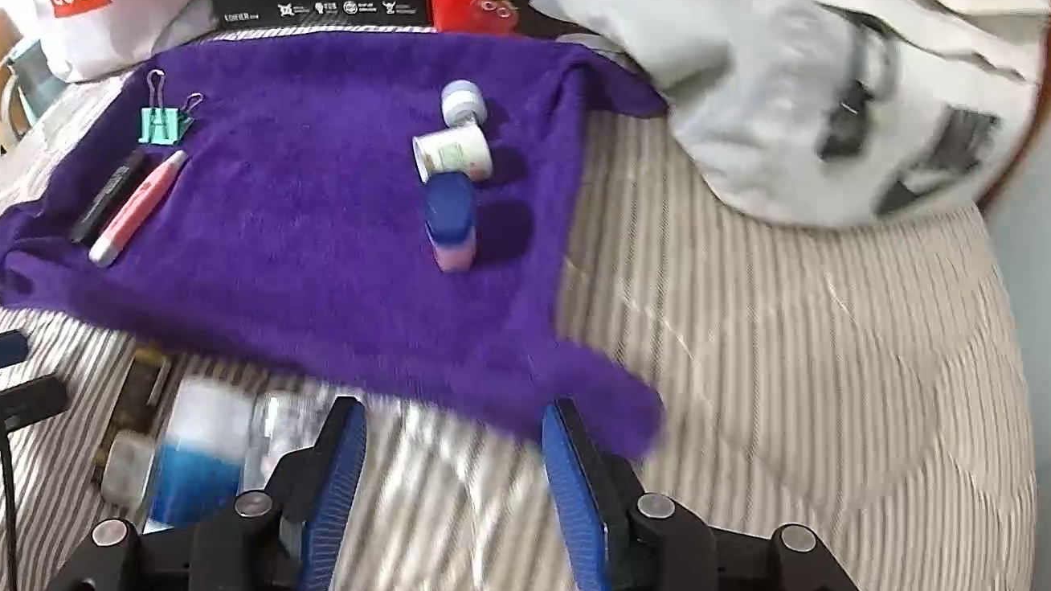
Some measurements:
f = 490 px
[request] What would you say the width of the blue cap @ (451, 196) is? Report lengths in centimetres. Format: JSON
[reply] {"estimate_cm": 2.0}
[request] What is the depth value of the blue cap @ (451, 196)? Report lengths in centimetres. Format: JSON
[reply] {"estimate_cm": 19.8}
